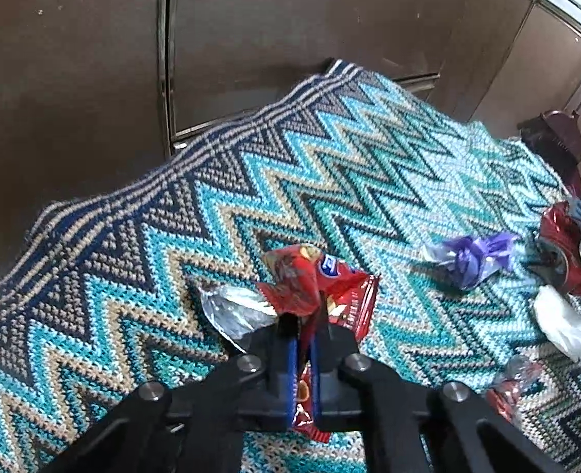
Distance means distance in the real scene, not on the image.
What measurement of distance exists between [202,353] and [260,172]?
0.127 metres

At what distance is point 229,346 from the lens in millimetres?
148

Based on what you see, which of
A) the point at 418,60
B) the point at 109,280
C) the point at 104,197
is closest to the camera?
the point at 109,280

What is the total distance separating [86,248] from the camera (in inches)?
5.84

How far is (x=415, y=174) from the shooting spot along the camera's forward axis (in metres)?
0.252

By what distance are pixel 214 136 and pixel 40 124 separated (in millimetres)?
142

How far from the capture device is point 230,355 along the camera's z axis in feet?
0.478

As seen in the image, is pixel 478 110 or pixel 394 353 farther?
pixel 478 110

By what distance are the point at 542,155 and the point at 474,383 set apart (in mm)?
860

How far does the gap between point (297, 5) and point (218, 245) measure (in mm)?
236

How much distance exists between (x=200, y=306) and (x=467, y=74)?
87.5cm

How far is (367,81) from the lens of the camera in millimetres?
331

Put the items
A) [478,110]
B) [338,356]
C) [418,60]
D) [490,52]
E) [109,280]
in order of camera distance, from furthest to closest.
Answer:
[478,110], [490,52], [418,60], [109,280], [338,356]

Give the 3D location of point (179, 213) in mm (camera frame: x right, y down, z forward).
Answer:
(-67, -14, 183)

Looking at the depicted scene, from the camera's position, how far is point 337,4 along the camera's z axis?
0.268 m

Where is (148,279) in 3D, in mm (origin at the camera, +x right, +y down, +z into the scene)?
(-76, 23, 157)

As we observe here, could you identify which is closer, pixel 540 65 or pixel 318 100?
pixel 318 100

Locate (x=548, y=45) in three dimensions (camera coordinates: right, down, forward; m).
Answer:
(0.876, -0.635, 0.654)

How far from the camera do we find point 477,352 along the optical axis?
0.545ft

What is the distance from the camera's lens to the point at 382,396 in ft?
0.223

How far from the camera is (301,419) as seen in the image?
0.119m

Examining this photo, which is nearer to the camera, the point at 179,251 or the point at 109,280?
the point at 109,280

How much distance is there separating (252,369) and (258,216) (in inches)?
4.94
